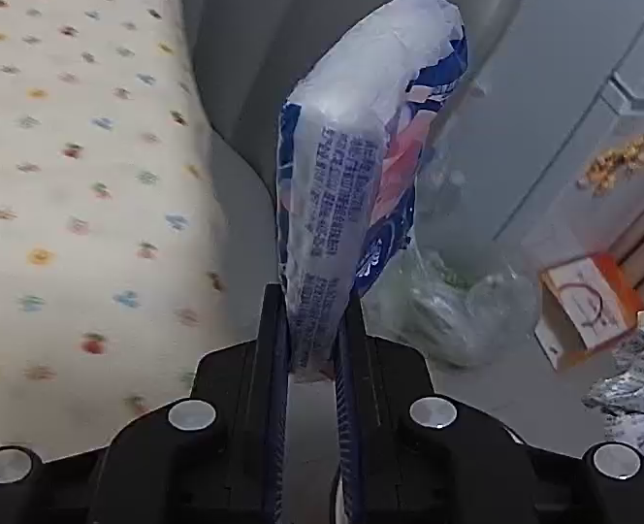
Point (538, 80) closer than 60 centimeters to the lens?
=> nope
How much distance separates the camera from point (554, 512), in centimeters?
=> 7.2 centimeters
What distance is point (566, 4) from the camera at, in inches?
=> 34.6 inches
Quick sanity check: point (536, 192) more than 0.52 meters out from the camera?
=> yep
